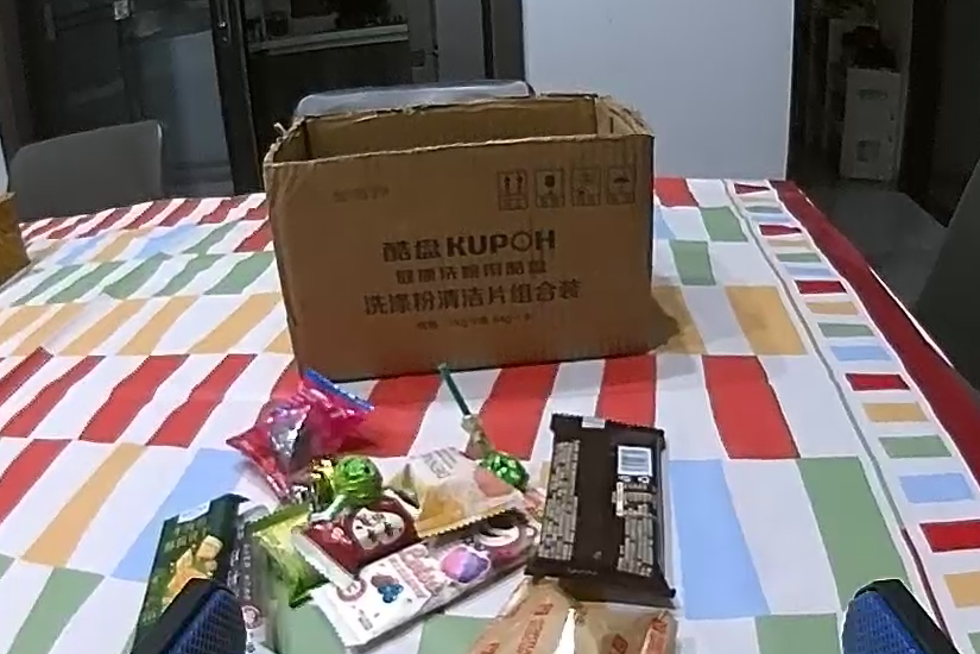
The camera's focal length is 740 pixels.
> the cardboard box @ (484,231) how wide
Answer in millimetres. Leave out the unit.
228
